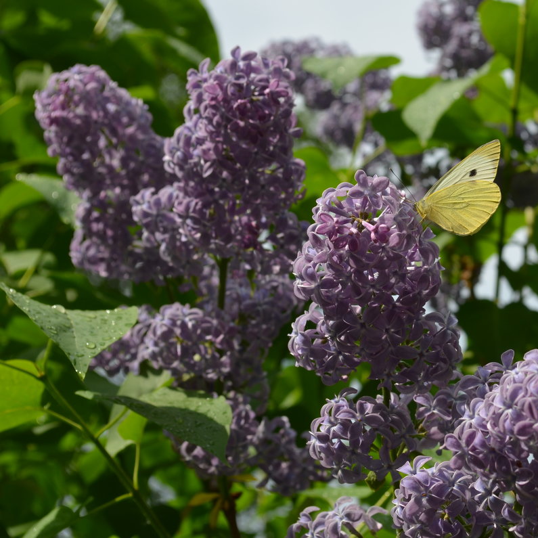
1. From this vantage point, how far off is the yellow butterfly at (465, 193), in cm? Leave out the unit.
41.1
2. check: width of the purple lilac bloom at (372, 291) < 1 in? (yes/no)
no
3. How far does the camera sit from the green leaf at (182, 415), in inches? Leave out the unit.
15.8
